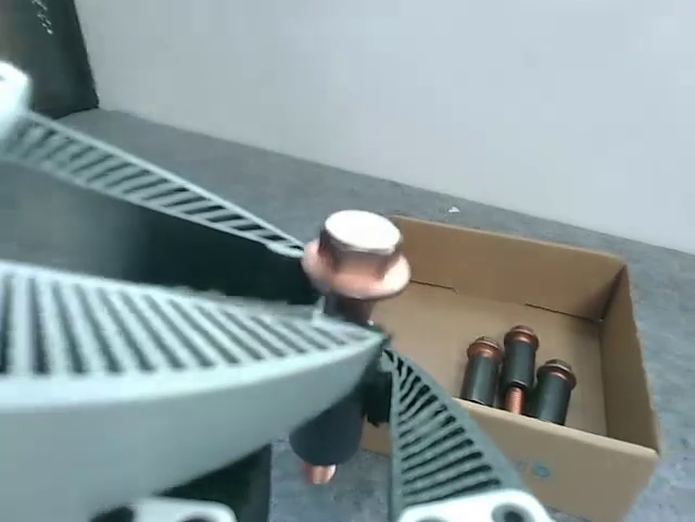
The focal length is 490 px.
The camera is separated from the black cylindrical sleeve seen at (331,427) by 4 inches.
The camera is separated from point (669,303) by 14 inches.
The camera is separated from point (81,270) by 3 inches.
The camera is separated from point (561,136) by 17 inches.
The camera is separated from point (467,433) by 4 inches.
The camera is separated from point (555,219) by 18 inches.
